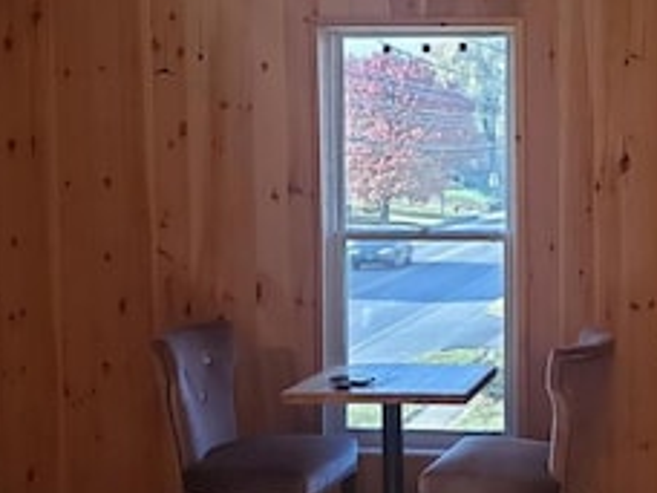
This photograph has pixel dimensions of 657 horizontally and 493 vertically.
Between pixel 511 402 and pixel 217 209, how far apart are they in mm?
1306

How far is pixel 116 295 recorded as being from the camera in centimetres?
509

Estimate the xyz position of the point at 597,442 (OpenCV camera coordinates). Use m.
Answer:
(0.96, 0.71, 4.59)

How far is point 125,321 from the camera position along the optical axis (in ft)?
16.7

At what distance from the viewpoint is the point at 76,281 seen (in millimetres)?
5130

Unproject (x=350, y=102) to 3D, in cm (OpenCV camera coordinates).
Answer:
(9, -54, 490)

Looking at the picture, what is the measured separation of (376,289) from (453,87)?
2.66 ft

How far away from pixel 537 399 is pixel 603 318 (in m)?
0.39

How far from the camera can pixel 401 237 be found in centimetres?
487

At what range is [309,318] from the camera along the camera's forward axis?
4892 millimetres

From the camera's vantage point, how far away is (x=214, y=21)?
16.1 feet

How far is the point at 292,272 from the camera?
4.90 m

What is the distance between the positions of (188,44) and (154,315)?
1.02 m

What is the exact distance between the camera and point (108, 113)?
504 cm

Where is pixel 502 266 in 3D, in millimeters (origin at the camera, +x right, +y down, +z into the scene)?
(643, 75, 4786)

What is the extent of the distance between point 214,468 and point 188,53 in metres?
1.54

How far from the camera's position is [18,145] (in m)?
5.13

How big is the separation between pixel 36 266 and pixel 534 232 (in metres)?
1.90
